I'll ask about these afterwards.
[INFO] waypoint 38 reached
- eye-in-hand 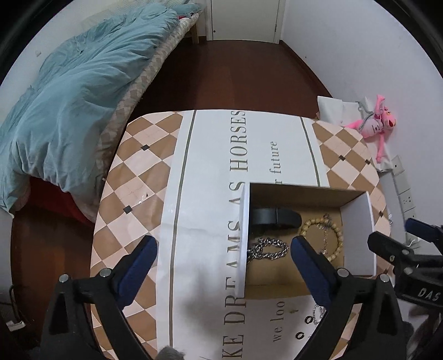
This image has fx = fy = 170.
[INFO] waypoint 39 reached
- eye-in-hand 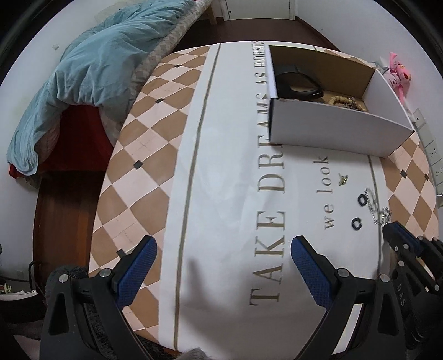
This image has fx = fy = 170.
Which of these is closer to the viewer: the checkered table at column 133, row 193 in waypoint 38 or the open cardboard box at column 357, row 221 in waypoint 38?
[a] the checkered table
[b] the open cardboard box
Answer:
b
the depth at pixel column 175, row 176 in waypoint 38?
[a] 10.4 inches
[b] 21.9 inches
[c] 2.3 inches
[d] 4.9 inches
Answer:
a
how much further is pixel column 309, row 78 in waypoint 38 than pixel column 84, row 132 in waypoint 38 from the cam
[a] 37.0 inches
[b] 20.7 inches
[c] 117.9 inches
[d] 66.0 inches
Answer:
a
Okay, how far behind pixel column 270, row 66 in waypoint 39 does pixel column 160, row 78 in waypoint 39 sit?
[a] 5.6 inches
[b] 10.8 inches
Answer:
a
